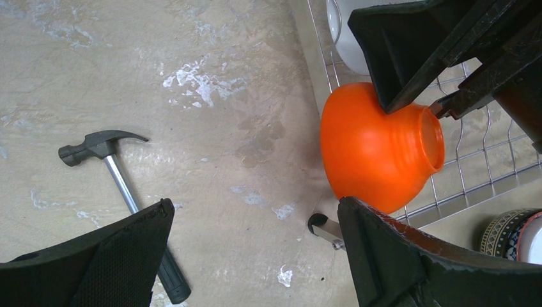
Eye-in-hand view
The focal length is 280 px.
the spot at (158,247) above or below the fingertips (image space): below
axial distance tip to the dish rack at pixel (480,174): 14.1 cm
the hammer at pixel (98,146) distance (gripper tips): 16.1 cm
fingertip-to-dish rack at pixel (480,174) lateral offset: right 27.8 cm
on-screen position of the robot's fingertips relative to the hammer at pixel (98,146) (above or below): below
